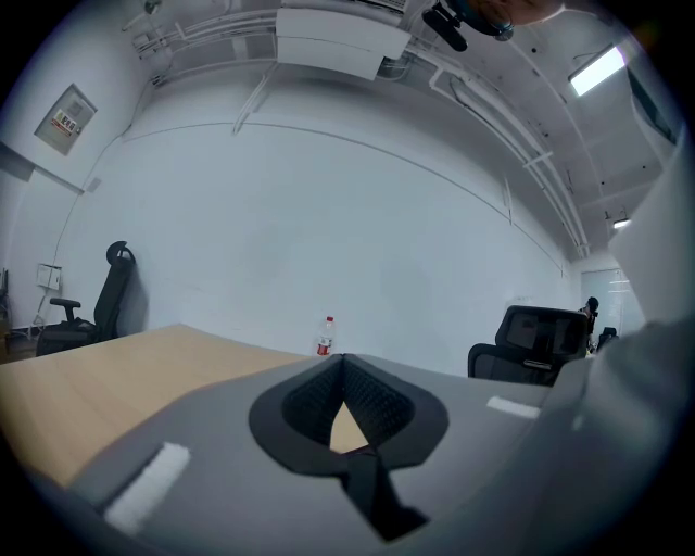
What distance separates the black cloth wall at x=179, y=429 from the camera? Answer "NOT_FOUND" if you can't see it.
NOT_FOUND
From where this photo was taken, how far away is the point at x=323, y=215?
~88.0 cm.
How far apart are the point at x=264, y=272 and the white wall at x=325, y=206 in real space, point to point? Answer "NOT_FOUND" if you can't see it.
~48.9 cm.
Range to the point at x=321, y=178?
~89.9 cm.
